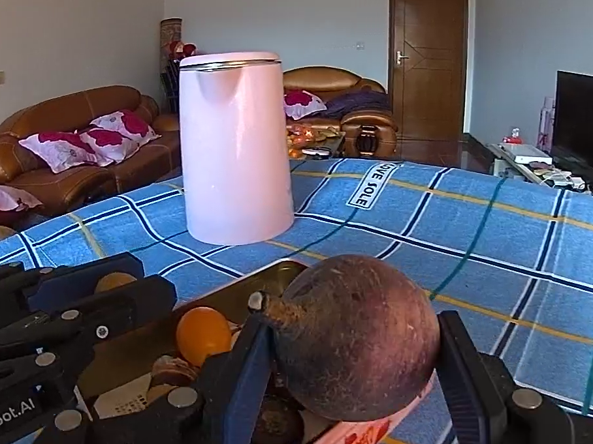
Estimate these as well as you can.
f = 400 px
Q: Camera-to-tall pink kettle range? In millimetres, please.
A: 391 millimetres
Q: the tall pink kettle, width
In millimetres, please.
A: 122 millimetres
